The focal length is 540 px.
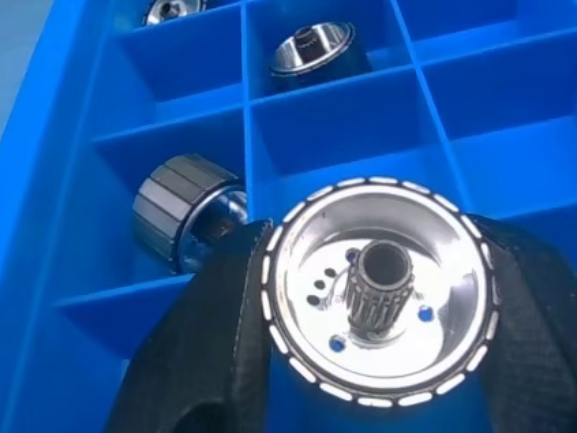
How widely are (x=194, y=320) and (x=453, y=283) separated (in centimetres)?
4.1

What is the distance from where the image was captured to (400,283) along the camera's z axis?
0.077 metres

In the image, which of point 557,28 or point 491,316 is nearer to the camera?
point 491,316

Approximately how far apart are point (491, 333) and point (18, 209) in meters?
0.097

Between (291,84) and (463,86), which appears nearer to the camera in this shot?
(463,86)

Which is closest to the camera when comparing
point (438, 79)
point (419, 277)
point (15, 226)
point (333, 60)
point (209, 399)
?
point (209, 399)

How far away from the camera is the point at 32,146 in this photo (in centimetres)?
12.9

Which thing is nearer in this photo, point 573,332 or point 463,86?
point 573,332

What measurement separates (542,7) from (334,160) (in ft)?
0.268

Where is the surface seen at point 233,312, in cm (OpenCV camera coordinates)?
(-0.7, 1.3, 7.2)

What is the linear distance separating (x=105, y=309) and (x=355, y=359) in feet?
0.193

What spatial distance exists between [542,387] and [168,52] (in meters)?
0.162

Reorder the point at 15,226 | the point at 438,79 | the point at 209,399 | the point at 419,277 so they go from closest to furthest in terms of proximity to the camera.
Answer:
the point at 209,399 < the point at 419,277 < the point at 15,226 < the point at 438,79

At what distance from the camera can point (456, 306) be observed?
8.3 cm

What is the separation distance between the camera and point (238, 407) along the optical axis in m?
0.064

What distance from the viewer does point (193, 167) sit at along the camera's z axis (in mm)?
144

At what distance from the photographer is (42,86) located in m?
0.145

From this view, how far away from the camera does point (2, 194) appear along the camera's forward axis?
120 millimetres

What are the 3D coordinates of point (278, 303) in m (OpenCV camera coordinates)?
(-0.001, 0.013, 0.083)

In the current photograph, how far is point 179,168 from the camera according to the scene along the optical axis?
0.144 metres

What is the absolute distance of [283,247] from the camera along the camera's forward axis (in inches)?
3.44

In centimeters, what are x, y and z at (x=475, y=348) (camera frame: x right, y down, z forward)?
(2.7, 1.9, 7.7)

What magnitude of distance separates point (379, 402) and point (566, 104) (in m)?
0.120
